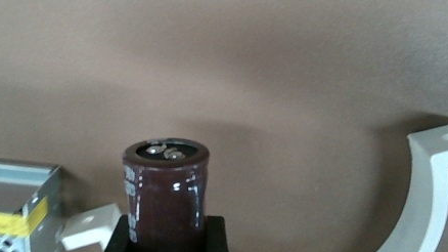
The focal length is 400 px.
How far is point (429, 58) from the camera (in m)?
0.177
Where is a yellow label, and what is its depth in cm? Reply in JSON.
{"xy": [4, 223], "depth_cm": 17.3}
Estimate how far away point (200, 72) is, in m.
0.186
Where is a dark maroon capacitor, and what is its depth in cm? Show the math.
Position in the image: (166, 170)
Opposite edges: (130, 234), (204, 234)
Apparent span = 204 − 130 = 74 px
Physical span ≈ 2.5 cm
Depth = focal length × physical span / apparent span = 400 × 2.5 / 74 = 13.5 cm
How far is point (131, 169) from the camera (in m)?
0.128
